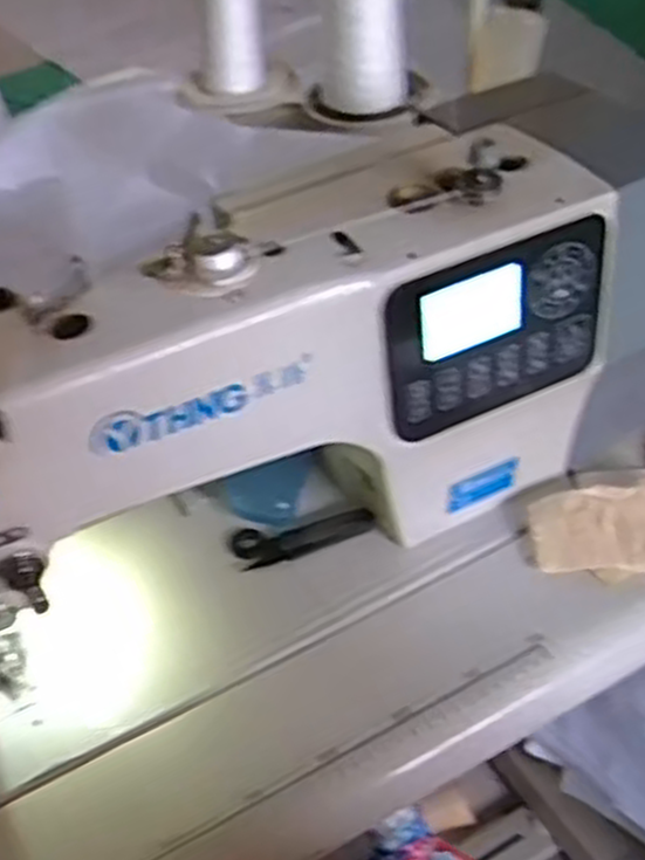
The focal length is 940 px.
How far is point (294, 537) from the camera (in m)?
0.68
